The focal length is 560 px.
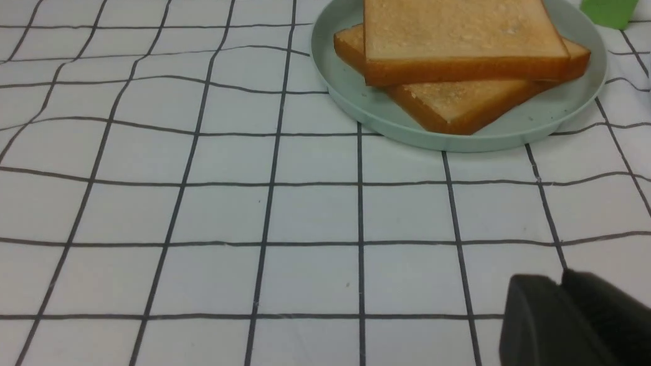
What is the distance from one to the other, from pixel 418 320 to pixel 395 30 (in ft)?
0.579

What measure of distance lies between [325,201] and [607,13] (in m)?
0.256

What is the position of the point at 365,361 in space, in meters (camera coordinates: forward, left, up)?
(0.238, -0.017, -0.075)

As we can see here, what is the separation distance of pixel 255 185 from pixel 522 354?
216mm

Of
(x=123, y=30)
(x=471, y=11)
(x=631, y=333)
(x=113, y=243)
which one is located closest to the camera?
(x=631, y=333)

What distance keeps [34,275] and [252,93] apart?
0.160 meters

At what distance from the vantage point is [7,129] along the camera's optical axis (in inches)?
13.05

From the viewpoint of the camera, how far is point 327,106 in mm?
345

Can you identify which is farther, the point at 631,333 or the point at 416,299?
the point at 416,299

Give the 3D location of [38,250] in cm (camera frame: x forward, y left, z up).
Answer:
(27.7, 13.9, -3.3)

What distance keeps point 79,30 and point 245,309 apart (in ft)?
0.861

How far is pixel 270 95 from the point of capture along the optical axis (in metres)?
0.353

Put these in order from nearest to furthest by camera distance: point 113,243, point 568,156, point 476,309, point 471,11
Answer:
point 476,309, point 113,243, point 568,156, point 471,11

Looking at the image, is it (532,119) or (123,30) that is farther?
(123,30)

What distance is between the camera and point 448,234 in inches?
11.02

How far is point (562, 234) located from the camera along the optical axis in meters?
0.279

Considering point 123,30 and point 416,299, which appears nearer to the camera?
point 416,299

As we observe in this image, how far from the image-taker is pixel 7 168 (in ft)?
1.004

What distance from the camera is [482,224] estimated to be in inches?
11.19

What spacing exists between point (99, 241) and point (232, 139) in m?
0.092

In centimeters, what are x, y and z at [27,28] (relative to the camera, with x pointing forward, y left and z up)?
(40.5, 21.2, 11.0)

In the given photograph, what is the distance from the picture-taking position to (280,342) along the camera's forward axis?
0.245 m

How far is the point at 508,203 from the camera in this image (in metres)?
0.293
